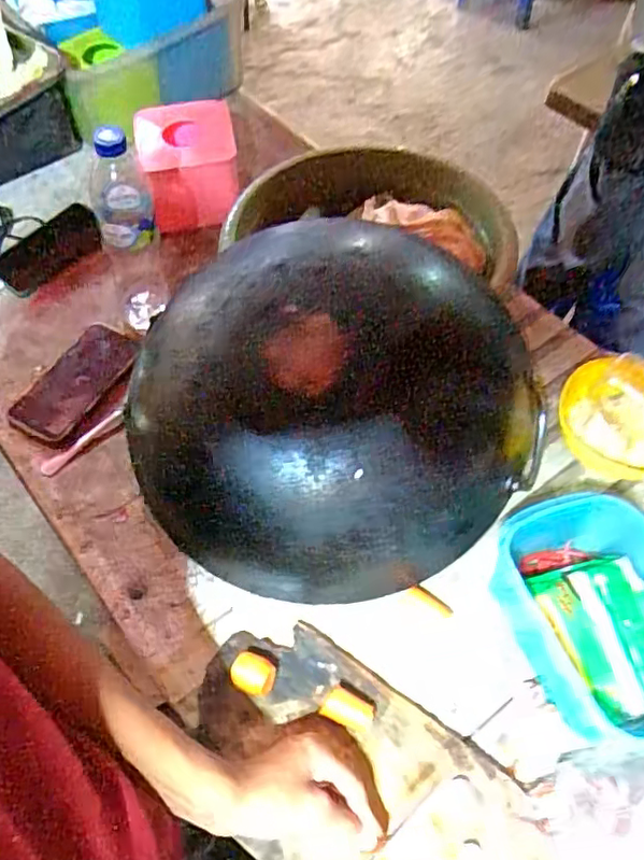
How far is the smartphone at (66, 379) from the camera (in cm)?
71.7
